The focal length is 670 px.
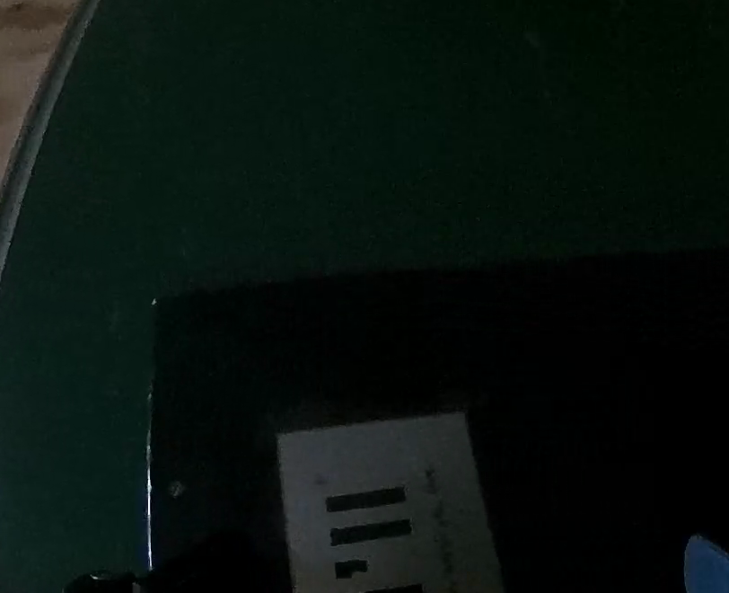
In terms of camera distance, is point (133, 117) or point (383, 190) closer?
point (383, 190)

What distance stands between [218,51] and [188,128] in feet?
0.239

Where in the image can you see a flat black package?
(632, 370)

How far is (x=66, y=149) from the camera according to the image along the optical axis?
32.8 centimetres

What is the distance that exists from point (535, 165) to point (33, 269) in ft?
0.779

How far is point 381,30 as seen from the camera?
385 millimetres

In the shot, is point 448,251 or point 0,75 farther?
point 0,75

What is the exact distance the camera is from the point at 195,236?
285mm

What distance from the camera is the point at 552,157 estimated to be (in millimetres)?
314

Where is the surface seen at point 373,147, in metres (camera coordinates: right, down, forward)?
(0.003, -0.071, 0.317)

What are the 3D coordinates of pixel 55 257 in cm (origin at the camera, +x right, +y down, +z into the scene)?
(-14.1, -2.1, 28.2)

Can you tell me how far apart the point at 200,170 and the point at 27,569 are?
192mm

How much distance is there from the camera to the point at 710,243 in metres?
0.281

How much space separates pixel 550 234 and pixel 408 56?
0.150 m

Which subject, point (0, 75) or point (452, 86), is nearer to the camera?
point (452, 86)

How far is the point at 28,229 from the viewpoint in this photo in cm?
29.5

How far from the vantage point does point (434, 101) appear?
340 millimetres

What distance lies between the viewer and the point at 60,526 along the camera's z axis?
0.209m
